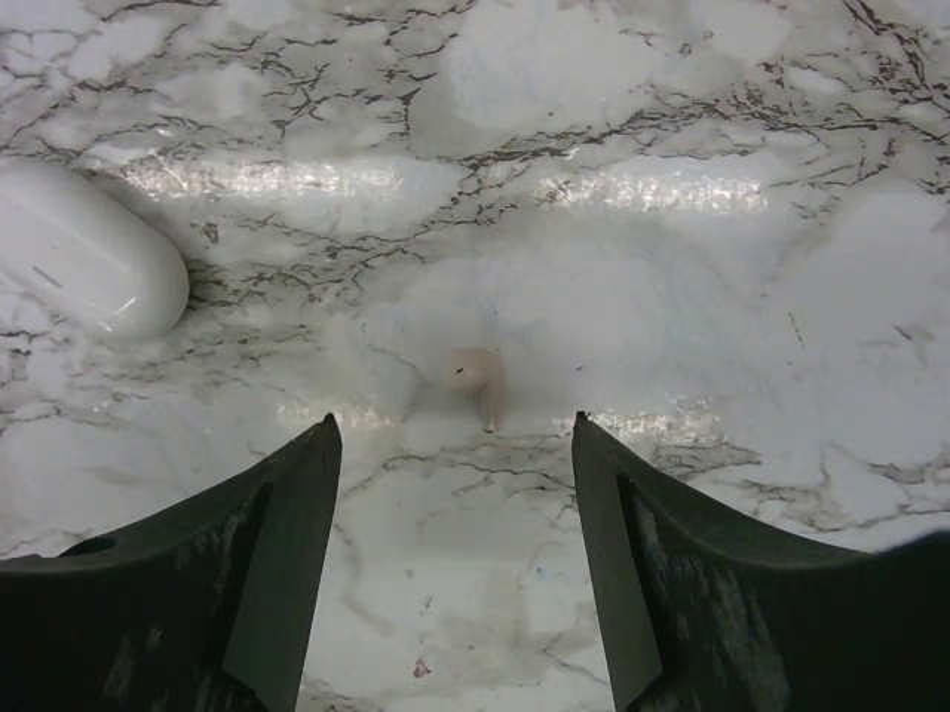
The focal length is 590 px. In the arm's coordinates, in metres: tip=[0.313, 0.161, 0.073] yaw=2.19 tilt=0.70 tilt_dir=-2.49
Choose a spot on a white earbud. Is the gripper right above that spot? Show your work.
White earbud: pixel (472, 370)
Spot straight below the gripper: (466, 386)
Gap right in the picture ≈ 0.003 m
Gap up in the picture ≈ 0.005 m
Picture right, in the arm's axes = (cos(yaw), sin(yaw)) = (cos(2.19), sin(2.19)) = (-0.580, 0.814)
Picture up, in the arm's axes = (-sin(yaw), cos(yaw)) = (-0.814, -0.580)
Move = gap right * picture right + gap up * picture up = 0.003 * (-0.580, 0.814) + 0.005 * (-0.814, -0.580) = (-0.006, 0.000) m
Goal = tip + move = (0.313, 0.161) + (-0.006, 0.000) = (0.307, 0.161) m
Length of the move = sqrt((-0.006)^2 + 0.000^2) = 0.006 m
Lined up (within 0.02 m)? 0.006 < 0.02, so yes
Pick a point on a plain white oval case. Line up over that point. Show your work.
Plain white oval case: pixel (77, 251)
Spot straight below the gripper: (466, 386)
Gap right in the picture ≈ -0.115 m
Gap up in the picture ≈ 0.049 m
Picture right, in the arm's axes = (cos(yaw), sin(yaw)) = (cos(2.19), sin(2.19)) = (-0.580, 0.814)
Picture up, in the arm's axes = (-sin(yaw), cos(yaw)) = (-0.814, -0.580)
Move = gap right * picture right + gap up * picture up = -0.115 * (-0.580, 0.814) + 0.049 * (-0.814, -0.580) = (0.027, -0.122) m
Goal = tip + move = (0.313, 0.161) + (0.027, -0.122) = (0.340, 0.039) m
Length of the move = sqrt(0.027^2 + (-0.122)^2) = 0.125 m
Lined up before the move (within 0.02 m)? 0.125 >= 0.02, so no
